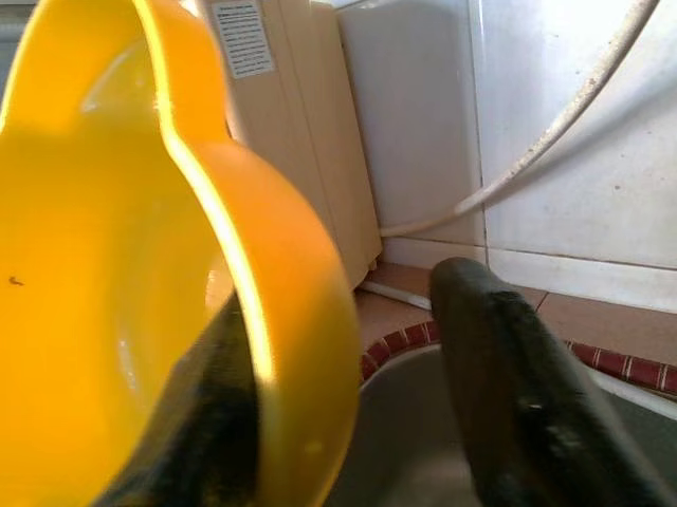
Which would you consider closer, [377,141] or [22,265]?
[22,265]

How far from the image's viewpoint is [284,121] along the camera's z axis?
33.9 cm

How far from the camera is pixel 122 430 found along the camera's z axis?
153mm

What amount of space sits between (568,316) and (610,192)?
108 mm

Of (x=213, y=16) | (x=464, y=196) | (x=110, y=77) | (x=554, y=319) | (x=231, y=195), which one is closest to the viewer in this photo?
(x=231, y=195)

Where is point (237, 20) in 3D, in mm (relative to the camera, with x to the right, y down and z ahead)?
(-71, -160, 297)

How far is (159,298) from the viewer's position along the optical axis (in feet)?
0.52

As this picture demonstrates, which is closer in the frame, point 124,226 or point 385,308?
point 124,226

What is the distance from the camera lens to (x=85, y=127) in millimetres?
144

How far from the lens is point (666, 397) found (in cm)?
27.4

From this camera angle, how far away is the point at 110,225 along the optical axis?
155 millimetres

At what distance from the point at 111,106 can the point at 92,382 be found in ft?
0.33

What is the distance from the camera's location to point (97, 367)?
15.5 cm

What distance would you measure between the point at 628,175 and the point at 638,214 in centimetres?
3.2

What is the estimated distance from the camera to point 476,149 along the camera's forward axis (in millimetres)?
381

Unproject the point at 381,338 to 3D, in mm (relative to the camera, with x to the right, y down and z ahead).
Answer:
(40, 84, 387)

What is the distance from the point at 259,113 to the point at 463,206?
21.0 cm

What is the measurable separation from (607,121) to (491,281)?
297mm

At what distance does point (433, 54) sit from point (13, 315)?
356 mm

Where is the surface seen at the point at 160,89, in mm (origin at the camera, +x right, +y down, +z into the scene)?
(-29, -25, 68)

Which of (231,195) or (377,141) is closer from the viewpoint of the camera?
(231,195)

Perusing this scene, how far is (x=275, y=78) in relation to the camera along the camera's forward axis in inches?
12.90

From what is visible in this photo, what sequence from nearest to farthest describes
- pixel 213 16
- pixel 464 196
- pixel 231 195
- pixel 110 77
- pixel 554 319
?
pixel 231 195 < pixel 110 77 < pixel 213 16 < pixel 554 319 < pixel 464 196
